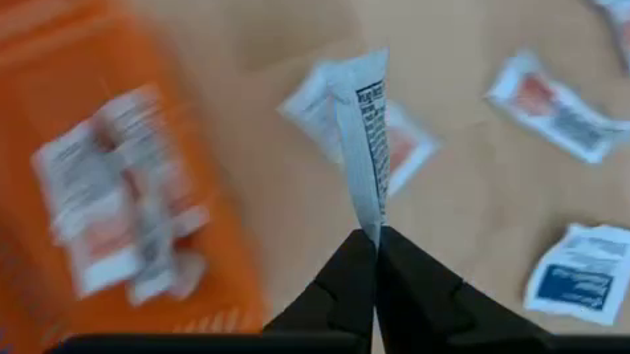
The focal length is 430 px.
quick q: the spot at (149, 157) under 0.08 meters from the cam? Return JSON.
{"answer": false}

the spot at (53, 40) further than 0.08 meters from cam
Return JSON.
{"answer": true}

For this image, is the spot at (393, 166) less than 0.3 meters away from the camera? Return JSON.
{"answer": true}

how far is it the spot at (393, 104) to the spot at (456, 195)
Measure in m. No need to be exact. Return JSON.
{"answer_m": 0.05}

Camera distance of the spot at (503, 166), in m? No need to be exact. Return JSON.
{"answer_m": 0.19}

